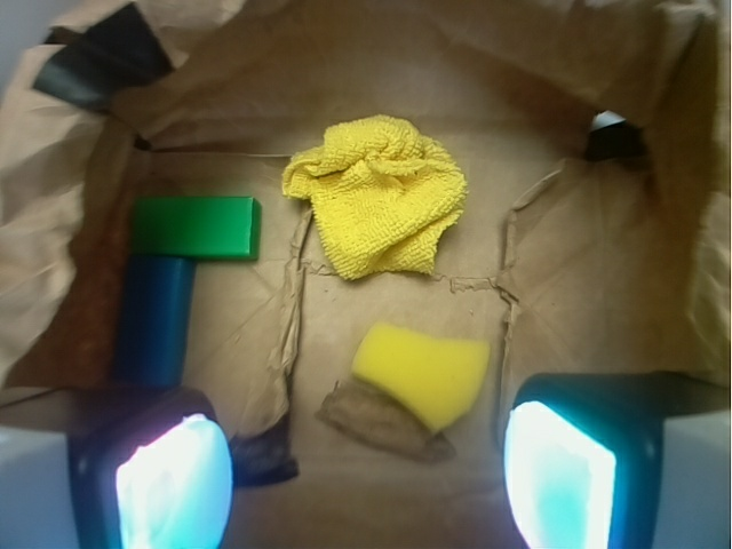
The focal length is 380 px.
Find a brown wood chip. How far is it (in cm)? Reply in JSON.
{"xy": [372, 418], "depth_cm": 17.0}
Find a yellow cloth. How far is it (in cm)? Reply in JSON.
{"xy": [378, 195], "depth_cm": 16.4}
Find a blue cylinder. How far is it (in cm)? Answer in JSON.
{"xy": [154, 321], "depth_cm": 17.8}
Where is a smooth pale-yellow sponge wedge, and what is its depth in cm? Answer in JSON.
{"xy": [423, 371], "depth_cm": 15.9}
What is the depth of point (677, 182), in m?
0.114
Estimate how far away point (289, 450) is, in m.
0.180
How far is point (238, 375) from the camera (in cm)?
18.4
